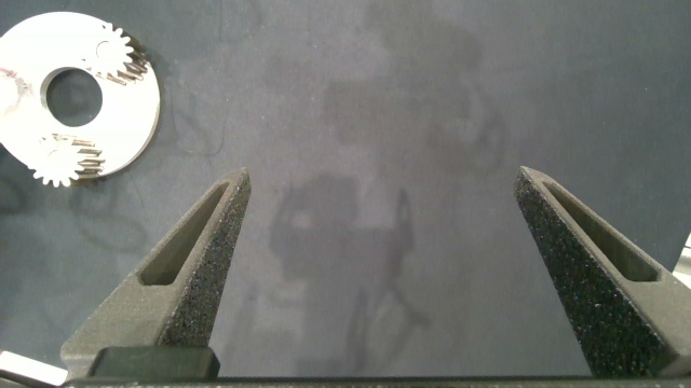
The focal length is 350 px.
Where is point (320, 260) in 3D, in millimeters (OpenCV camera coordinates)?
(-28, 60, 323)

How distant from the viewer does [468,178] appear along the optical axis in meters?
0.326

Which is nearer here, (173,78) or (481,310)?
(173,78)

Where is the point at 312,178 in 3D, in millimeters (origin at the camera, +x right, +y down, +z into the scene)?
(-34, -15, 318)

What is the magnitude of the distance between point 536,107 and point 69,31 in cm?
40.9

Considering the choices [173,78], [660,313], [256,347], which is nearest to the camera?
[660,313]

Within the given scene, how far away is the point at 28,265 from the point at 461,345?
0.400 m

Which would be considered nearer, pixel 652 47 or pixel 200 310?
pixel 200 310

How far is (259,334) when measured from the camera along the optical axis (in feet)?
1.063

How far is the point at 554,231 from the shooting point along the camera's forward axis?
0.329ft

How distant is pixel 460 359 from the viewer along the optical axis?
1.109ft

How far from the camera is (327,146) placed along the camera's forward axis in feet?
1.038

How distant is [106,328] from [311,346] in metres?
0.285

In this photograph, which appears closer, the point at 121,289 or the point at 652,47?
the point at 121,289

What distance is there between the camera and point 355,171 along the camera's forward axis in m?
0.320

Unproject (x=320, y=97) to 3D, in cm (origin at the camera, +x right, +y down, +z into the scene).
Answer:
(-2.7, -8.7, 31.3)

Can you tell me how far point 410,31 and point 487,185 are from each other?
15.8 cm

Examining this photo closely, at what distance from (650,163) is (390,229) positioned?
26.1 centimetres

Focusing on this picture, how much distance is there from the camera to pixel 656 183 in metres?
0.338

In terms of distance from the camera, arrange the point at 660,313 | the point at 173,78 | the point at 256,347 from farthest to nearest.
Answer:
1. the point at 256,347
2. the point at 173,78
3. the point at 660,313

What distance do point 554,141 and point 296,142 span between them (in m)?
0.241

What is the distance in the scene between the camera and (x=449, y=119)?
0.322 metres

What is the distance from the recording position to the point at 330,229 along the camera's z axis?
12.66 inches
